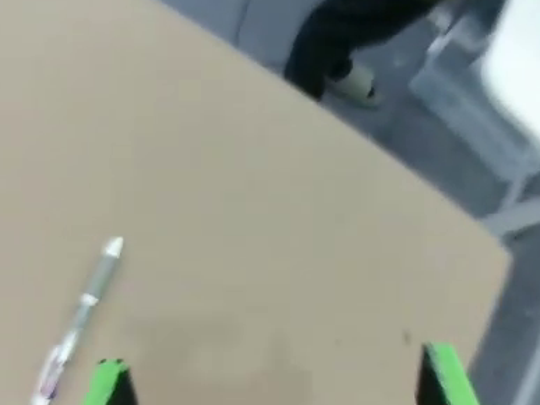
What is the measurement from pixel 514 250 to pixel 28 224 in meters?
1.60

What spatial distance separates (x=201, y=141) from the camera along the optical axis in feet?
1.38

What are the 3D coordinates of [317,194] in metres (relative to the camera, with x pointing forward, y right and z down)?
(0.436, 0.041, -0.007)

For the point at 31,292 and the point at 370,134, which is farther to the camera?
the point at 370,134

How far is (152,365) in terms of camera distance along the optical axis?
1.176 feet

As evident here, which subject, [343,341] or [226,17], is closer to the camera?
[343,341]

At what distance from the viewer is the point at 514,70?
1.848 ft

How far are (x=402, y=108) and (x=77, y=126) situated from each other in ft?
4.58

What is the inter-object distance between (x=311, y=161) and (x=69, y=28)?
0.25 meters

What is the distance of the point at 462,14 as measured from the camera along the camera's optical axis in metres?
1.76

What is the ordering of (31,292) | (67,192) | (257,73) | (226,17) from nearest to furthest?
(31,292) → (67,192) → (257,73) → (226,17)

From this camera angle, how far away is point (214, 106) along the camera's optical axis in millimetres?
434

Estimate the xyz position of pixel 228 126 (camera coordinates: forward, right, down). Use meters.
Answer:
(0.432, -0.036, -0.066)

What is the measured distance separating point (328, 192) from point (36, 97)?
0.27m

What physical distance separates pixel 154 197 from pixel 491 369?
1.41m

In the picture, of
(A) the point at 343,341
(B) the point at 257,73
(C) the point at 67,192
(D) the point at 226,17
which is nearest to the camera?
(C) the point at 67,192

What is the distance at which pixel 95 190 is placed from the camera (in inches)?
15.12

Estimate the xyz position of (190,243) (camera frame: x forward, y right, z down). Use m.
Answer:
(0.394, -0.063, 0.032)

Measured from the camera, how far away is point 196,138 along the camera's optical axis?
0.42 metres

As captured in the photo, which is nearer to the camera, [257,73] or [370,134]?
[257,73]

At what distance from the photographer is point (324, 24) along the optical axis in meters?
1.09

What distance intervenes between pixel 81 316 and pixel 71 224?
0.07 m

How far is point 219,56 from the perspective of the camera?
451mm
